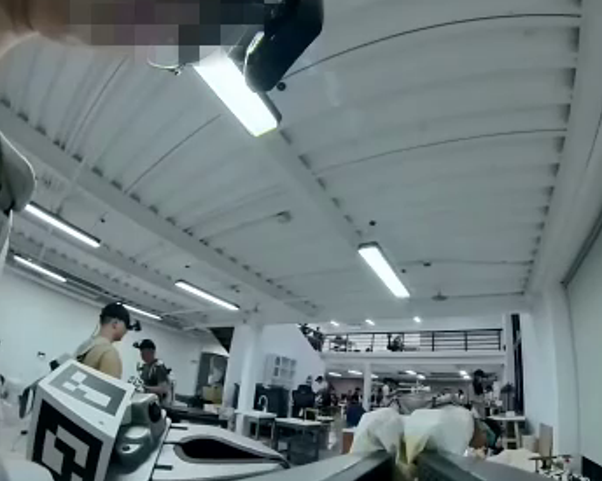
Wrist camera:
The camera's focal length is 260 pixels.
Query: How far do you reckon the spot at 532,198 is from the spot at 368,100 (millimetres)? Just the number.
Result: 1500
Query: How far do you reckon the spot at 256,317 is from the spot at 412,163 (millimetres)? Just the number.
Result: 4012
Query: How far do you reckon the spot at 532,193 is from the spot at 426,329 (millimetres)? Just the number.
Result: 3047
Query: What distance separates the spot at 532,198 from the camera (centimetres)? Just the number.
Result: 165.4
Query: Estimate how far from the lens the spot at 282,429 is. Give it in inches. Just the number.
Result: 162.6
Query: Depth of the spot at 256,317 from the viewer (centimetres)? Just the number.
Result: 495.5
